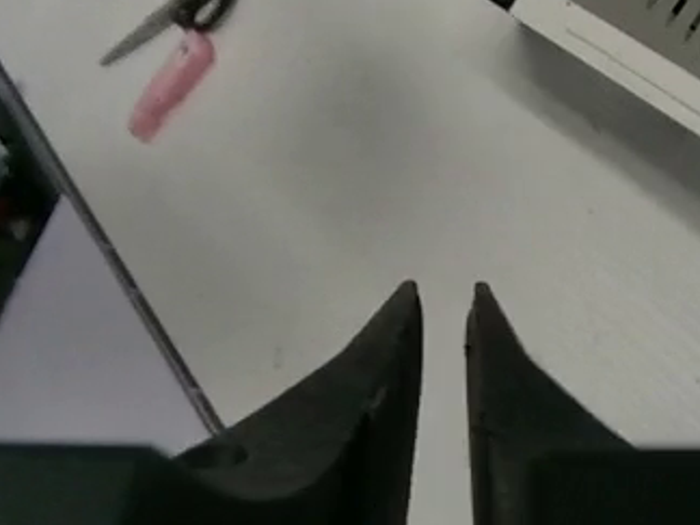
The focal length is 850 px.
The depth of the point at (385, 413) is 0.104 m.
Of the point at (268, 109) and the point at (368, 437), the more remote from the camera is the point at (268, 109).
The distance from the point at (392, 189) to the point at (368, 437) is 0.337 m.
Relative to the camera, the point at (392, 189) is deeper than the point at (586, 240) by 0.084 m.
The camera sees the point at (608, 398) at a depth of 0.321 m.
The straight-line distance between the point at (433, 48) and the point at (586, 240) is 0.136 m.
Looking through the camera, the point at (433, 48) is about 0.415 m away.
